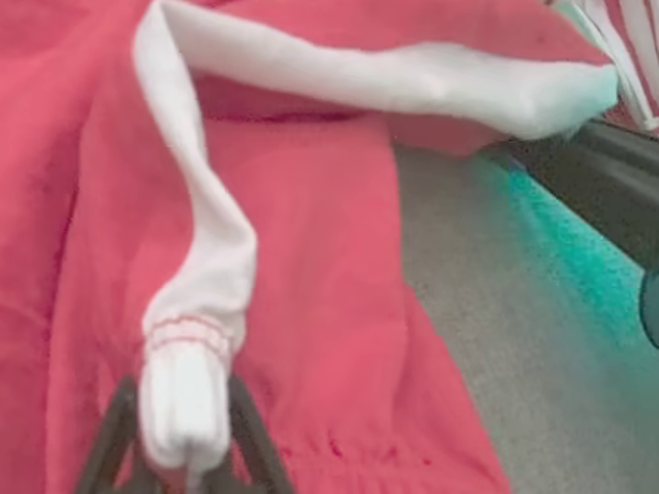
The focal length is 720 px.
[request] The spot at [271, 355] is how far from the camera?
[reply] It's 112 millimetres away.
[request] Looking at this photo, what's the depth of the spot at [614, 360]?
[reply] It's roughly 275 millimetres from the lens.
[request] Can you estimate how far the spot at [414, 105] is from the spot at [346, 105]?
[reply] Just about 21 millimetres.
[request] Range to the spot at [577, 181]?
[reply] The depth is 246 millimetres.
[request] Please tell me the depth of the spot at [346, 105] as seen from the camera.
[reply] Somewhere near 151 millimetres.
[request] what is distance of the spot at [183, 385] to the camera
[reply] It's 83 millimetres away.
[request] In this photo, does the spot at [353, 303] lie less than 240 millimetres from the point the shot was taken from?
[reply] Yes
